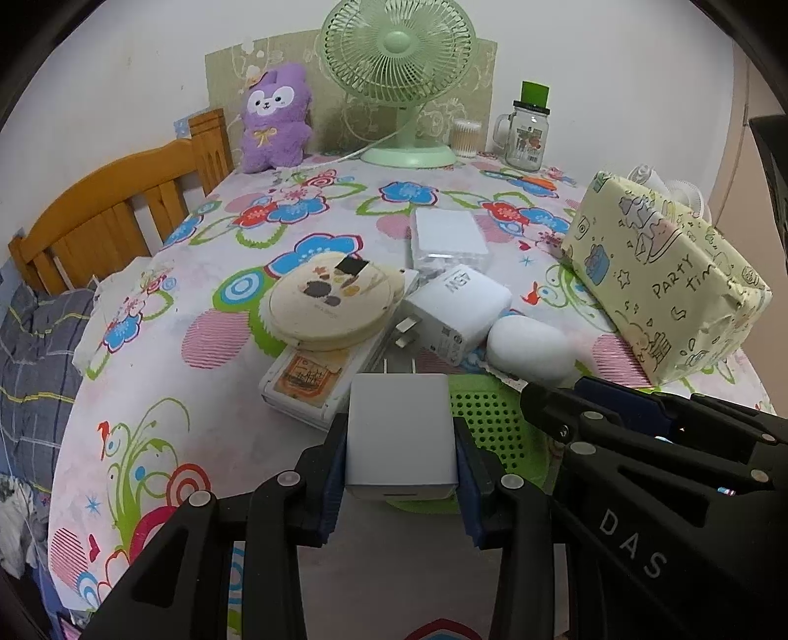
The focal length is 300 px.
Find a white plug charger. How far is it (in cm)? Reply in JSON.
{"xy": [452, 312], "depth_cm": 16.3}
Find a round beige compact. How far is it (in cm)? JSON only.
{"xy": [335, 301], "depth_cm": 16.3}
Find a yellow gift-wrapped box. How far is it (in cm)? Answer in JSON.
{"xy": [644, 267], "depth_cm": 15.4}
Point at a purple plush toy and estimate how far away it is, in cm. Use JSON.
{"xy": [275, 139], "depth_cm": 40.1}
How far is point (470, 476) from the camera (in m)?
0.080
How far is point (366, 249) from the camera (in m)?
0.252
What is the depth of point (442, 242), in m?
0.209
